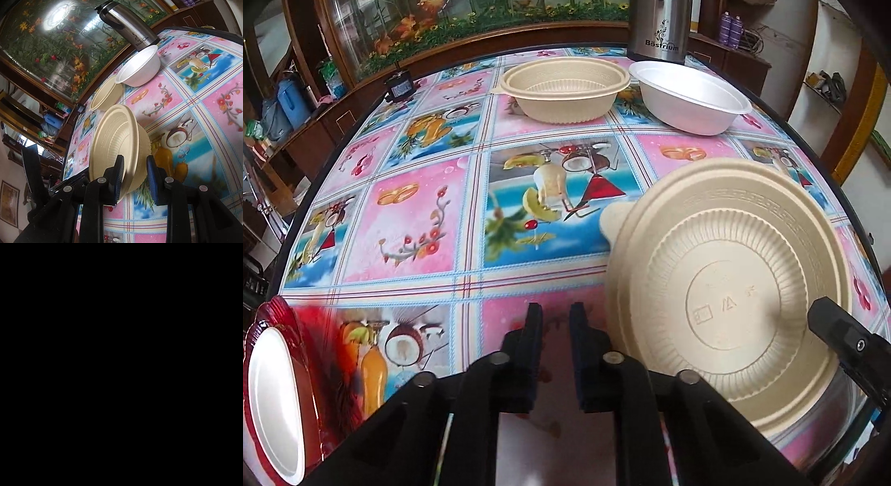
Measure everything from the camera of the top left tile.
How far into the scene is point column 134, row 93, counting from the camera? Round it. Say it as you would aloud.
thirty centimetres

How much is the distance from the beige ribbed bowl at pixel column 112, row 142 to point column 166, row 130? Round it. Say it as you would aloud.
ten centimetres

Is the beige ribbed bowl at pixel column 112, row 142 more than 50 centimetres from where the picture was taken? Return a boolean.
false

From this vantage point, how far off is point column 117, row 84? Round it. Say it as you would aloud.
thirty-three centimetres

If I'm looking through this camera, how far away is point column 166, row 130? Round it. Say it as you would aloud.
sixteen centimetres

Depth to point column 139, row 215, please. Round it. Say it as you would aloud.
eleven centimetres

